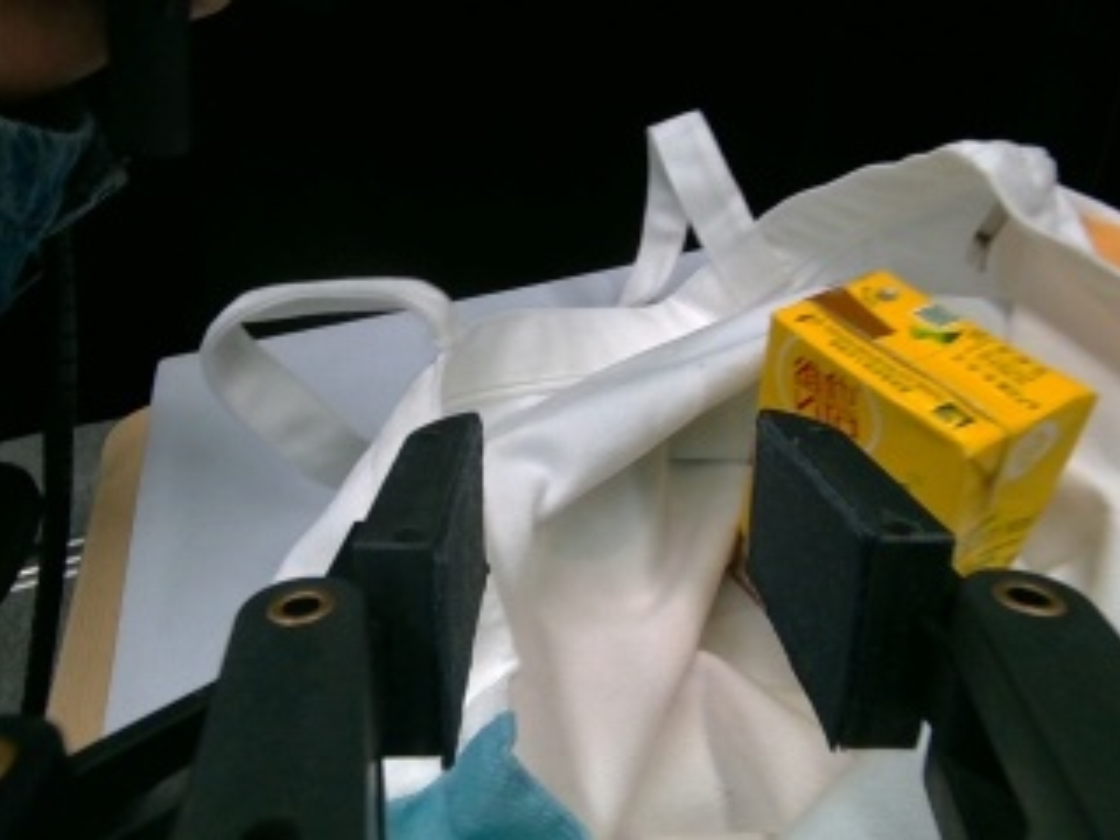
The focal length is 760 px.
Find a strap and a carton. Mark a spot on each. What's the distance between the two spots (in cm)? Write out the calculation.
Strap: pixel (264, 393), depth ≈ 25.1 cm
Carton: pixel (960, 411), depth ≈ 16.0 cm
Offset across the image ≈ 18.2 cm
Depth offset = 25.1 - 16.0 = 9.1 cm
Distance = √(offset across the image² + depth offset²) = √(18.2² + 9.1²) = 20.3 cm
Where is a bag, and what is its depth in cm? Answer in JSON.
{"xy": [642, 733], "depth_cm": 19.4}
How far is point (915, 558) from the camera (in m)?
0.070
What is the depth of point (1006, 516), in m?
0.175
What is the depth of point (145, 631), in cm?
26.1
